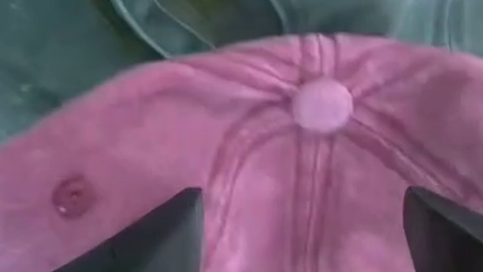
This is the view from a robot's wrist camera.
Input: For grasp planning: is the width of the top button more than 0.04 m? (yes/no)
Output: no
Input: which way should the top button move sideways to be horizontally centered in the image? one word please.
Output: left
